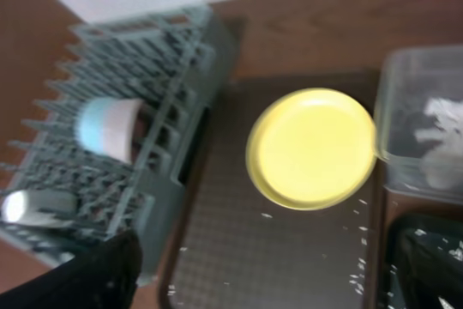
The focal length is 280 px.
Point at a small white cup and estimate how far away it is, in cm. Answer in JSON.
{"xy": [24, 202], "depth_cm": 47.7}
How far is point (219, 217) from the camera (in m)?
0.43
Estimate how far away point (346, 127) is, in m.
0.40
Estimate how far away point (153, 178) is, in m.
0.42
